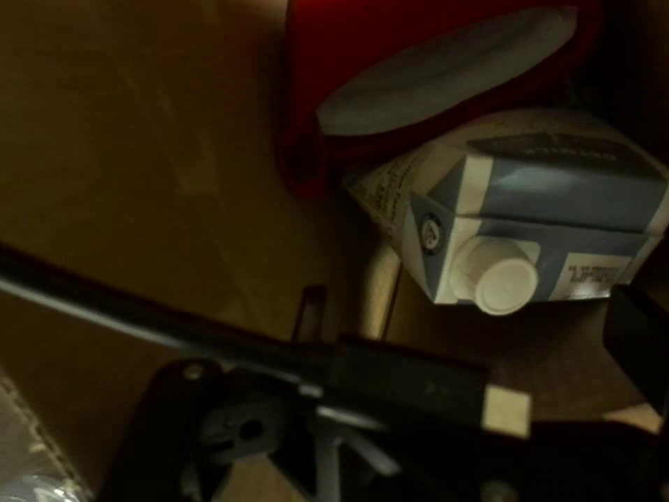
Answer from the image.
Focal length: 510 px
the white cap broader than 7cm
No
